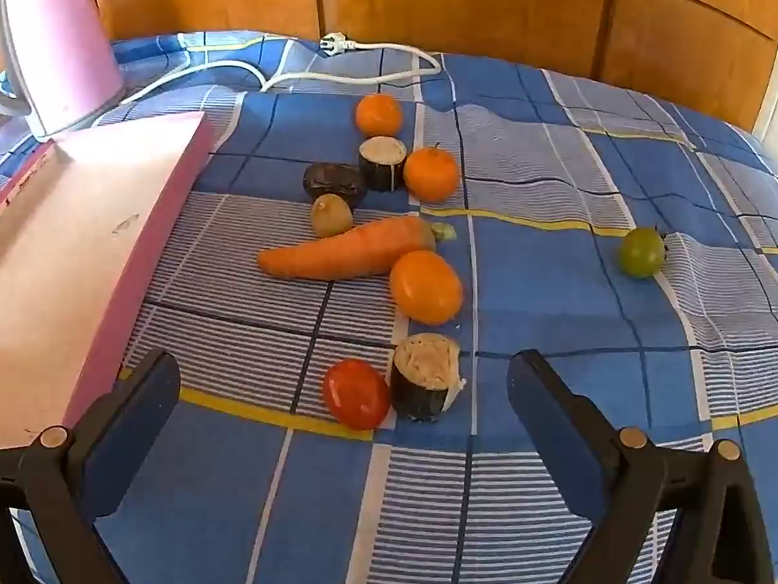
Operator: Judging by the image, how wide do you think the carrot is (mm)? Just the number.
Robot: 24
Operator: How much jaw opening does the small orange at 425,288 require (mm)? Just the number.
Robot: 38
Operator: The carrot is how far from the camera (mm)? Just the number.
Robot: 208
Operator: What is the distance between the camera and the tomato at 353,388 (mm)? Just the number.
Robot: 148
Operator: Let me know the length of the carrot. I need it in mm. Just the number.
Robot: 91
